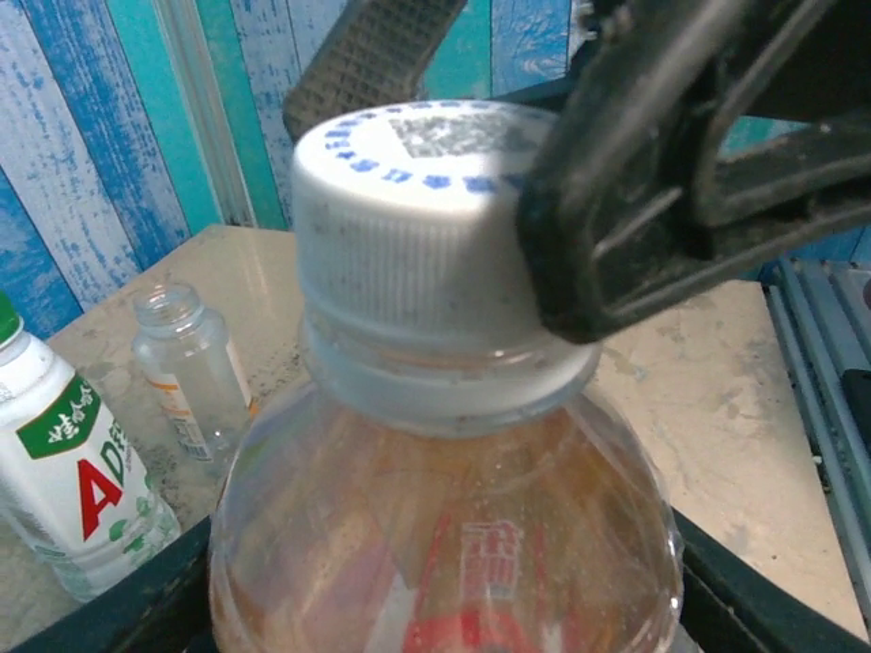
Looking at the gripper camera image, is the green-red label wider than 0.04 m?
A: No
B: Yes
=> A: No
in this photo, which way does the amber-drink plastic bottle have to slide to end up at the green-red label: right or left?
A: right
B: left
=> B: left
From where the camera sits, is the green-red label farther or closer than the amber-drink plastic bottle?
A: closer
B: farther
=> B: farther
